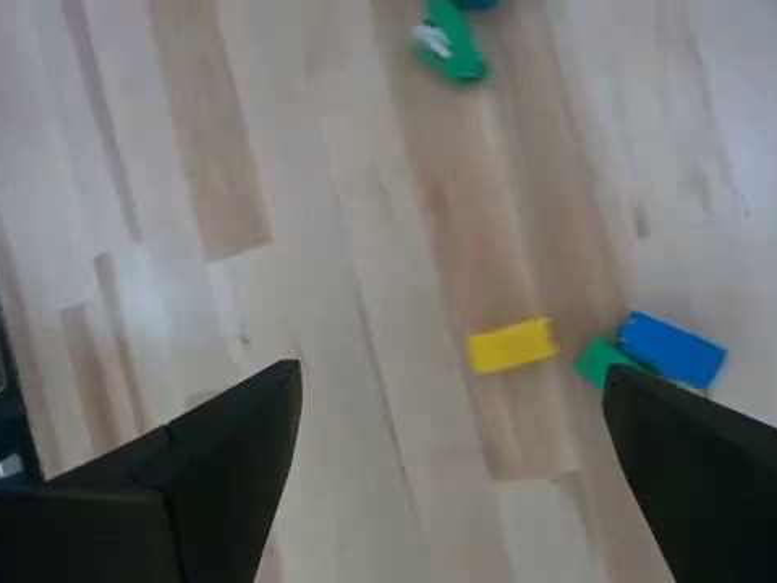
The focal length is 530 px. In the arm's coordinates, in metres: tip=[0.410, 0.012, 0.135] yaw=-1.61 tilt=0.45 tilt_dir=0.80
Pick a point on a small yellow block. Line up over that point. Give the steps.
Small yellow block: at (518, 345)
Where the gripper would land: (530, 318)
Offset right in the picture ≈ -0.004 m
Offset up in the picture ≈ -0.012 m
Picture right, in the arm's axes = (cos(yaw), sin(yaw)) = (cos(-1.61), sin(-1.61)) = (-0.039, -0.999)
Picture up, in the arm's axes = (-sin(yaw), cos(yaw)) = (0.999, -0.039)
Move = offset right × picture right + offset up × picture up = -0.004 × (-0.039, -0.999) + (-0.012) × (0.999, -0.039) = (-0.012, 0.004) m
Goal = tip + move = (0.410, 0.012) + (-0.012, 0.004) = (0.398, 0.016) m
Length of the move = √((-0.012)² + 0.004²) = 0.013 m
Already lined up (within 0.02 m)? 0.013 < 0.02, so yes
